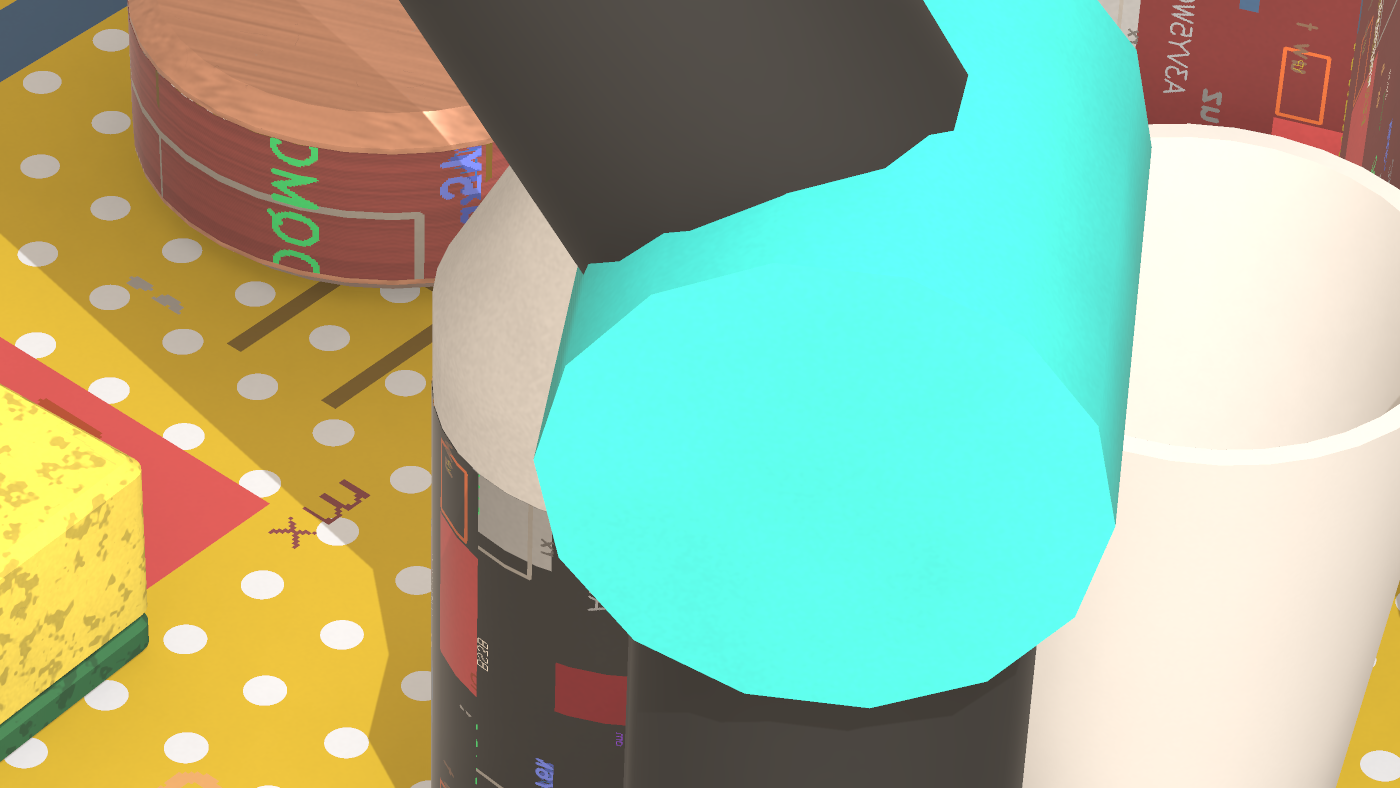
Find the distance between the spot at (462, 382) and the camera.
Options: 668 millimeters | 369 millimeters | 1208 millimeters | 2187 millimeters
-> 668 millimeters
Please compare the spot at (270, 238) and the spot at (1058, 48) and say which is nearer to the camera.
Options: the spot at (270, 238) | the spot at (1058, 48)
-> the spot at (1058, 48)
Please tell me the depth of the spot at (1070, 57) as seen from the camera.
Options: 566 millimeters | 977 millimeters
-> 566 millimeters
